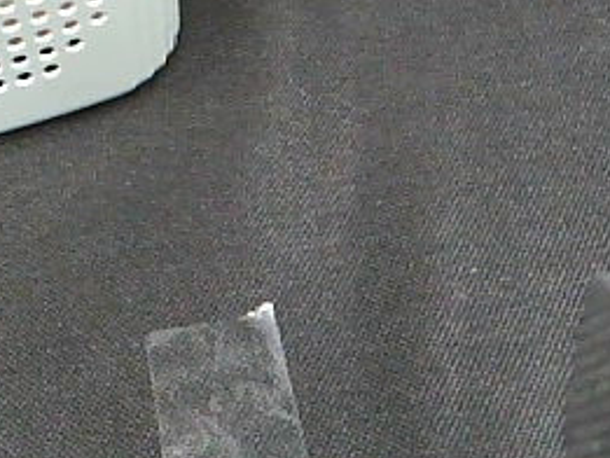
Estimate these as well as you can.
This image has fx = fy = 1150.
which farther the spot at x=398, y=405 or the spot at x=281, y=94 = the spot at x=281, y=94
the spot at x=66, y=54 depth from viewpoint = 41 cm
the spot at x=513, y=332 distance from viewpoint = 40 cm
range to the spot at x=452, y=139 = 44 cm
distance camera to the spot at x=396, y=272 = 41 cm
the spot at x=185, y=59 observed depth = 46 cm
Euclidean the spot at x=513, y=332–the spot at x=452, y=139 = 8 cm
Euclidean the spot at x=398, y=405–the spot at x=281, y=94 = 13 cm
